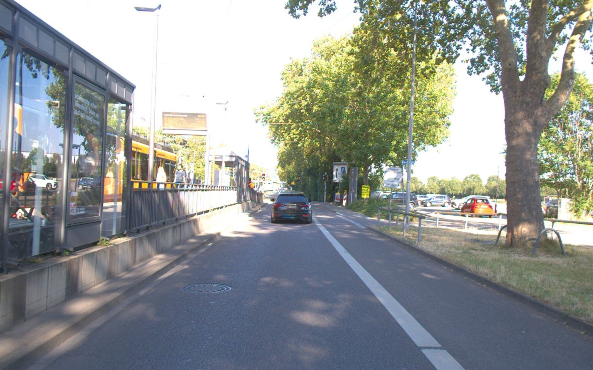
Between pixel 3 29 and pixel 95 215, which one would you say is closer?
pixel 3 29

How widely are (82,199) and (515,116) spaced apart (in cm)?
1136

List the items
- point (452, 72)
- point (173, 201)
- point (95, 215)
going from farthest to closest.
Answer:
point (452, 72) > point (173, 201) > point (95, 215)

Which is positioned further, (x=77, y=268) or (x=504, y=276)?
(x=504, y=276)

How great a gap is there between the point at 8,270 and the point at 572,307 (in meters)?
6.34

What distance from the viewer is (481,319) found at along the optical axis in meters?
6.33

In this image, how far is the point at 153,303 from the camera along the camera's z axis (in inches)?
269

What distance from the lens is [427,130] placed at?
129 ft

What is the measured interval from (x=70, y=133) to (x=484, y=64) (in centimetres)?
1868

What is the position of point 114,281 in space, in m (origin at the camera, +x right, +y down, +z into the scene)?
(-2.65, 1.35, 7.75)

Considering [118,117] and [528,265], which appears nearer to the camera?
[118,117]

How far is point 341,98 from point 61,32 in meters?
33.3

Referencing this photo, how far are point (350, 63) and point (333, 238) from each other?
6.93m

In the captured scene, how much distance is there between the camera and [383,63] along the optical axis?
20056mm

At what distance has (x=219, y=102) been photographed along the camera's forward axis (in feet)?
79.7

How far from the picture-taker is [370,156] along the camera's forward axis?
44267mm

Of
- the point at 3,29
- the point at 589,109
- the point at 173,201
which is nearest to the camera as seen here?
the point at 3,29

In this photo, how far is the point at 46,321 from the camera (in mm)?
5440

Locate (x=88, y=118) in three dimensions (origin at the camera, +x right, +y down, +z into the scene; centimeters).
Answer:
(-285, -87, 728)

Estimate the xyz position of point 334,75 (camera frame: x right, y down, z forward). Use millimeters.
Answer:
(2834, -7841, 39710)

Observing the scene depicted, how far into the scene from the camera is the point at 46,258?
620cm

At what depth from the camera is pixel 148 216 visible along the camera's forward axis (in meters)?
10.7

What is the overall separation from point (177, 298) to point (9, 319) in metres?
2.52
